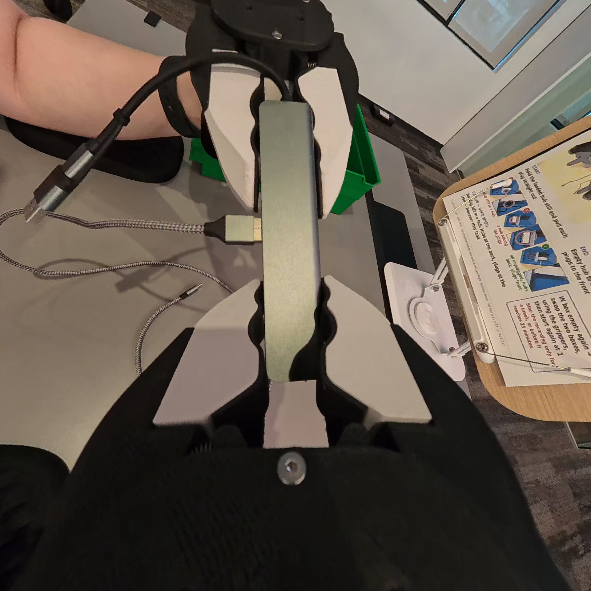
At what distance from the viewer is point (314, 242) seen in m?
0.119

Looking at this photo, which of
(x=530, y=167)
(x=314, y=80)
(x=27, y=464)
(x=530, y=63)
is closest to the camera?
(x=314, y=80)

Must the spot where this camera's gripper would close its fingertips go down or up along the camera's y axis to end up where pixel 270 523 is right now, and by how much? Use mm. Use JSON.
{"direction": "down", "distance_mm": 46}

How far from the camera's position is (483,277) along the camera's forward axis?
12.89 inches

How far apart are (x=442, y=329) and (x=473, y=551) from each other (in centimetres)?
51.9

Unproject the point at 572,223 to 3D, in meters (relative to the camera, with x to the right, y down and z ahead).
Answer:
(0.317, -0.082, 0.284)

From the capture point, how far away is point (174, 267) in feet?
1.035

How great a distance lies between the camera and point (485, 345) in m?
0.293

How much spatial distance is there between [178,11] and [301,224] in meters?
2.788

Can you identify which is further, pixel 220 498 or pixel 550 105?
pixel 550 105

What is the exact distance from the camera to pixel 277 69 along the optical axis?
0.155 meters

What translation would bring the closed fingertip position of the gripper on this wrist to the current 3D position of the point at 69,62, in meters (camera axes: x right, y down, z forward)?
(-0.227, -0.228, 0.105)

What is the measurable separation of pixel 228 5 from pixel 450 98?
3.499 m

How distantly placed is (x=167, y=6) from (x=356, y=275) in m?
2.639

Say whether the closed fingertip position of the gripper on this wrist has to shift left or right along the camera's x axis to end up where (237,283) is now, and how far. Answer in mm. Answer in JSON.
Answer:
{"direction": "left", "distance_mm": 79}

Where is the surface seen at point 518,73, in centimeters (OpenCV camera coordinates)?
(214.9, -214.6, 239.3)

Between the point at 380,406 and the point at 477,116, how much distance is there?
3.828 metres

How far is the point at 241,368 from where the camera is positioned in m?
0.077

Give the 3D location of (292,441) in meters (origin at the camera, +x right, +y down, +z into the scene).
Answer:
(-0.003, 0.174, 0.295)

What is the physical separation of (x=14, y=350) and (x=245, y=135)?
28.0 centimetres

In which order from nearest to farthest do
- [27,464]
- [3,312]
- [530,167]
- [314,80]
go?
[314,80] < [27,464] < [3,312] < [530,167]

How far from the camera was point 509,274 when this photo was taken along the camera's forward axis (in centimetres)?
30.9

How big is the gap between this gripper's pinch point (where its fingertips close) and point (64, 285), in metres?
0.264

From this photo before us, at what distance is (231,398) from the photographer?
0.223ft

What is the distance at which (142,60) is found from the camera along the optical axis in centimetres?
26.0

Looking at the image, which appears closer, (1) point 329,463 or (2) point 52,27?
(1) point 329,463

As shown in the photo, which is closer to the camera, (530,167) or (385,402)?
(385,402)
